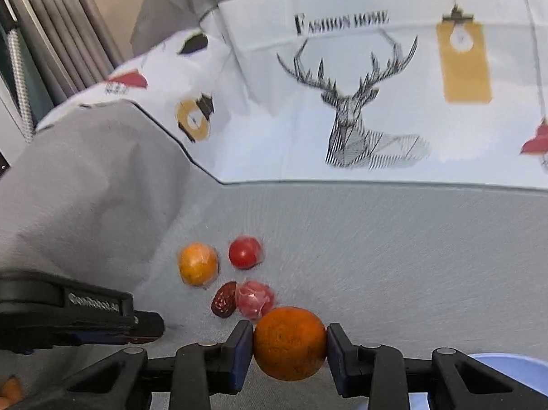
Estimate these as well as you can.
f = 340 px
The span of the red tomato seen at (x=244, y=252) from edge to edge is 32 millimeters.
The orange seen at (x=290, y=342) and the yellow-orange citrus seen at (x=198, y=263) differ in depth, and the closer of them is the orange.
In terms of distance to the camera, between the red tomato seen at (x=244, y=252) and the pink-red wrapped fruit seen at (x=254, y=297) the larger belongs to the red tomato.
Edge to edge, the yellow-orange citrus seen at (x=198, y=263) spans 39 millimeters.
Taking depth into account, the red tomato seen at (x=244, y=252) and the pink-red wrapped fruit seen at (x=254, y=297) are 56 millimeters apart.
